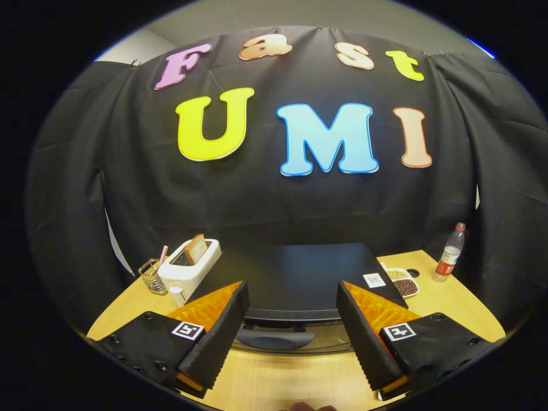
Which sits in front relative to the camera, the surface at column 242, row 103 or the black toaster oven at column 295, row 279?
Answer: The black toaster oven at column 295, row 279, by the look of it.
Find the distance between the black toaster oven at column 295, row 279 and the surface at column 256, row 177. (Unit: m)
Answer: Straight line: 0.419 m.
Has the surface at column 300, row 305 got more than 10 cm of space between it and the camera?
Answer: yes
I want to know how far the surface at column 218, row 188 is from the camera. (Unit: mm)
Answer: Estimated at 620 mm.
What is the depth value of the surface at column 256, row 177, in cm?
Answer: 60.7 cm, roughly.
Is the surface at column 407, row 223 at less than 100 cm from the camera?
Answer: yes
